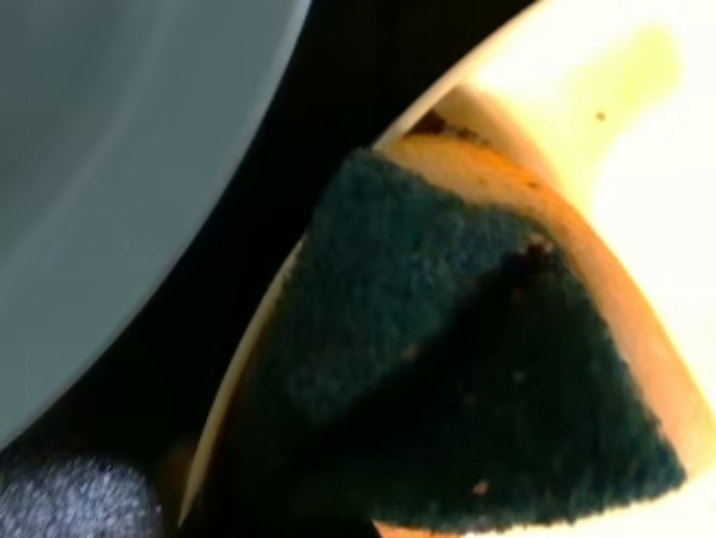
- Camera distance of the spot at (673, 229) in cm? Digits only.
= 12.3
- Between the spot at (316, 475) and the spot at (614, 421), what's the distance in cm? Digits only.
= 3.5
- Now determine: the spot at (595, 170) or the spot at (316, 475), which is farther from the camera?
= spot at (595, 170)
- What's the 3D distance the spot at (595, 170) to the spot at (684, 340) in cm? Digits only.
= 3.8
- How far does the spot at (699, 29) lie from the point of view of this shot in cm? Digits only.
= 10.8
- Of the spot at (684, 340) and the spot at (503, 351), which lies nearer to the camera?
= spot at (503, 351)
